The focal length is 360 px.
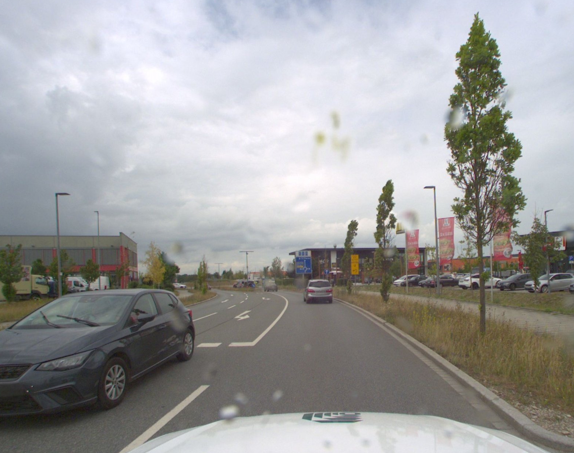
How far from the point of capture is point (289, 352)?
7265mm

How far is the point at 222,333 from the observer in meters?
10.5

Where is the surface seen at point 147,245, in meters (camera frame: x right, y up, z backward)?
(-17.81, -2.74, -48.91)

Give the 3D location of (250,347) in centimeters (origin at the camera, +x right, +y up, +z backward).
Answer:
(-82, -274, -802)

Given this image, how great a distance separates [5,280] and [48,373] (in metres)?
31.7

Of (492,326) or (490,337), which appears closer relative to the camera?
(490,337)

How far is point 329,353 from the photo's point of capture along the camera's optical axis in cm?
694

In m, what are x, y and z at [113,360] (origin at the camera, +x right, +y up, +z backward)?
(-2.09, -1.63, -4.43)

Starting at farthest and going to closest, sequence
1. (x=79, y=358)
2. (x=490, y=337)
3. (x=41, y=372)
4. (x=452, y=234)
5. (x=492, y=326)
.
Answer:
(x=452, y=234) > (x=492, y=326) > (x=490, y=337) > (x=79, y=358) > (x=41, y=372)

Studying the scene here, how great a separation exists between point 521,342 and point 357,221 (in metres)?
23.5

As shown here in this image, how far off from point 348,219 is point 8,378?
2469 centimetres

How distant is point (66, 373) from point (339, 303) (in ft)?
64.9

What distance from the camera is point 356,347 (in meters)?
7.57

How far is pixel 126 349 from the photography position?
4732 millimetres

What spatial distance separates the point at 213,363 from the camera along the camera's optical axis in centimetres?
647

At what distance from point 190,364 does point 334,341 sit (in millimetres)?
3434

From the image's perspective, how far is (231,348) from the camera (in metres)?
7.84

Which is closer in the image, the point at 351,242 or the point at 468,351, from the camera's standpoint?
the point at 468,351

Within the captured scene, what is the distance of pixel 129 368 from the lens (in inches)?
189

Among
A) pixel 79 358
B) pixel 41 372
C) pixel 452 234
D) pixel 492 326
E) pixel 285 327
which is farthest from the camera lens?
pixel 452 234

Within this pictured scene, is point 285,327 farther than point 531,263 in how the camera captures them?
No

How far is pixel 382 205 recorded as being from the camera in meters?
18.7

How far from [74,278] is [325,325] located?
1764 inches
